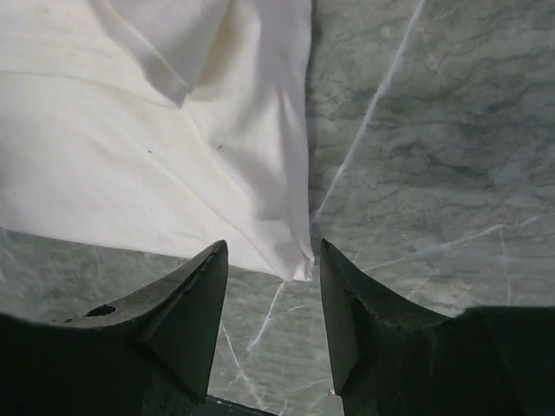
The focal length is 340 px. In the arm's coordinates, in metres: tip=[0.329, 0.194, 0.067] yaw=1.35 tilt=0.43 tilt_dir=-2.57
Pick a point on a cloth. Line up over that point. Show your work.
Cloth: at (153, 138)
Going straight down, the gripper lands at: (290, 216)
Error right in the picture ≈ -0.079 m
Error up in the picture ≈ 0.029 m
Picture right, in the arm's axes = (cos(yaw), sin(yaw)) = (cos(1.35), sin(1.35)) = (0.219, 0.976)
Picture up, in the arm's axes = (-sin(yaw), cos(yaw)) = (-0.976, 0.219)
Move = error right · picture right + error up · picture up = -0.079 · (0.219, 0.976) + 0.029 · (-0.976, 0.219) = (-0.046, -0.071) m
New position = tip + move = (0.329, 0.194) + (-0.046, -0.071) = (0.283, 0.123) m
Length of the move = √((-0.046)² + (-0.071)²) = 0.085 m
Lined up before the move (within 0.02 m)? 0.085 ≥ 0.02, so no
